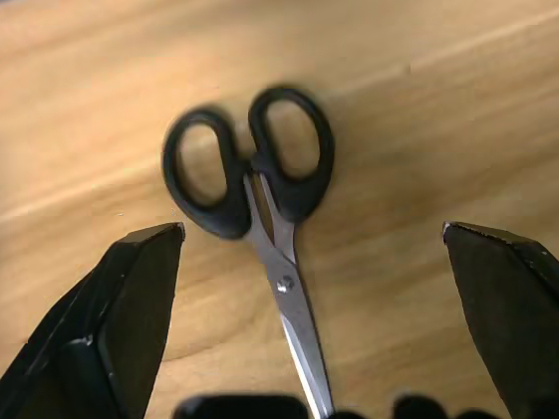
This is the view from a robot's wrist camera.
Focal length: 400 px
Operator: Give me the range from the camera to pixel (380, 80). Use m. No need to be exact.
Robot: 0.16 m
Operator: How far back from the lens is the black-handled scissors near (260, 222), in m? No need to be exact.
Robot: 0.15 m
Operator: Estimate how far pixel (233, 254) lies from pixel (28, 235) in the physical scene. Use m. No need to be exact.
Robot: 0.09 m
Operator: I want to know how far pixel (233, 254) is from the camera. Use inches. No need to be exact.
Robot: 6 in
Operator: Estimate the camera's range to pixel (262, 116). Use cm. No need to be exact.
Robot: 16 cm
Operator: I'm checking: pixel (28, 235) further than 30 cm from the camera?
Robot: no
